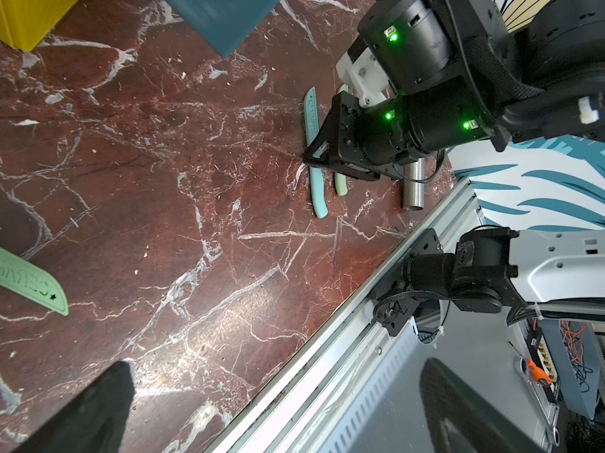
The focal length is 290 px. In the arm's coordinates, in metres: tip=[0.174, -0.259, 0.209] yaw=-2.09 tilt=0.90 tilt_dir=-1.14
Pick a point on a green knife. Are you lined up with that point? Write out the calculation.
Green knife: at (14, 280)
Where the gripper would land if lowered straight down: (139, 313)
Gap right in the picture ≈ -0.085 m
Gap up in the picture ≈ 0.026 m
Picture right, in the arm's axes = (cos(yaw), sin(yaw)) = (cos(-2.09), sin(-2.09)) = (-0.496, -0.868)
Picture up, in the arm's axes = (-sin(yaw), cos(yaw)) = (0.868, -0.496)
Move = gap right · picture right + gap up · picture up = -0.085 · (-0.496, -0.868) + 0.026 · (0.868, -0.496) = (0.065, 0.061) m
New position = tip + move = (0.174, -0.259) + (0.065, 0.061) = (0.239, -0.198) m
Distance to move = √(0.065² + 0.061²) = 0.089 m
Lined up (within 0.02 m)? 0.089 ≥ 0.02, so no
